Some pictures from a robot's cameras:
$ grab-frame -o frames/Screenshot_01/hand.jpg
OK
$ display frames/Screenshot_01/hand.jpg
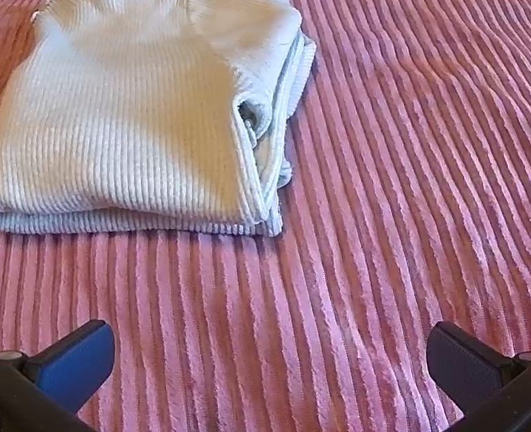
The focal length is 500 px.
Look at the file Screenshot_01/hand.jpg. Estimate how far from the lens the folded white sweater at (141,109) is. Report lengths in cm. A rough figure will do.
30 centimetres
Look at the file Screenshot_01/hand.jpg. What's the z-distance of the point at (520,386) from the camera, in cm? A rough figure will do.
8 centimetres
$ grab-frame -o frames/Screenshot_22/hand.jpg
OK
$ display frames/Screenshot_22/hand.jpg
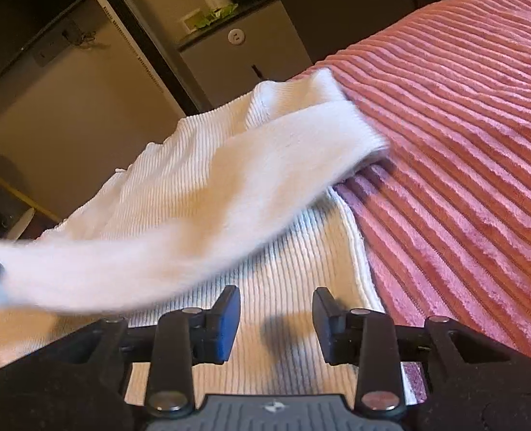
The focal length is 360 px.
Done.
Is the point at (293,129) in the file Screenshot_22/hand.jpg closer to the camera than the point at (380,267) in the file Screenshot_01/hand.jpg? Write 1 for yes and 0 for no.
1
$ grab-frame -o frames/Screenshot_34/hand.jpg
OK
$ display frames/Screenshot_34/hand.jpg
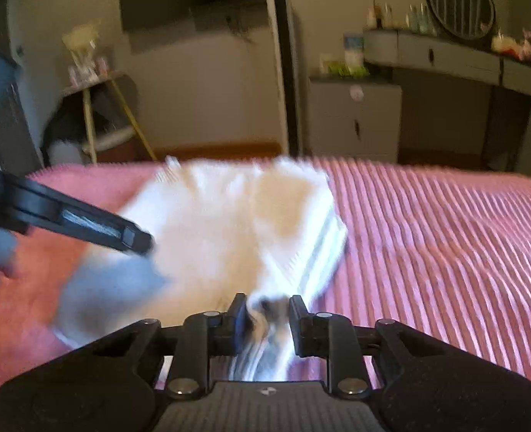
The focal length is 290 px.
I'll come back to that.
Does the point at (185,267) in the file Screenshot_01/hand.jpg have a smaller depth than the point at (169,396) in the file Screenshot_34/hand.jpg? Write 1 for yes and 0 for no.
0
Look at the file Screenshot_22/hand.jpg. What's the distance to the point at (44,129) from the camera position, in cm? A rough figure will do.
157 centimetres
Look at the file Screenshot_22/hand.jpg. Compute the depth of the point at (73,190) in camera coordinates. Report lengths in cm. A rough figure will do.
180 centimetres
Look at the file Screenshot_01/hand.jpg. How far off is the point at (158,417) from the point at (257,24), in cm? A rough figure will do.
27 centimetres
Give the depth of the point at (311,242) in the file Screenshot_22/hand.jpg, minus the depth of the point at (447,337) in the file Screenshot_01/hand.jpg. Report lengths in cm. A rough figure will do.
8 centimetres
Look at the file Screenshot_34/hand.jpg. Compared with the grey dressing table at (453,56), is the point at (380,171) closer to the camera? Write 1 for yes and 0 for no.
1
